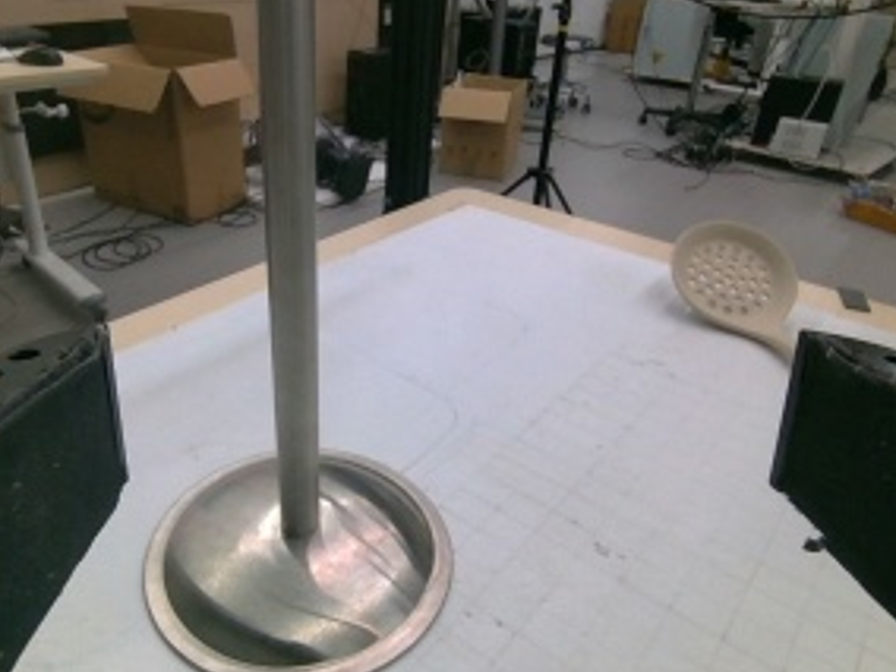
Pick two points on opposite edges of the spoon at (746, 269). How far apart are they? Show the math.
Real span ≈ 8.7 cm
Edges: (720, 325), (763, 234)
Span in the image = √((763 - 720)² + (325 - 234)²) = 101 px
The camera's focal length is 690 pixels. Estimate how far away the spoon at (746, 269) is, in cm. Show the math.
Depth = focal length × real span / span in the image = 690 × 8.7 / 101 = 59.4 cm
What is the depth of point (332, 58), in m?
3.29
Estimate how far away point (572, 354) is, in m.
0.51
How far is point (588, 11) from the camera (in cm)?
496.0
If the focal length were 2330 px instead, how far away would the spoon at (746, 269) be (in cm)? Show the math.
Depth = focal length × real span / span in the image = 2330 × 8.7 / 101 = 200.7 cm
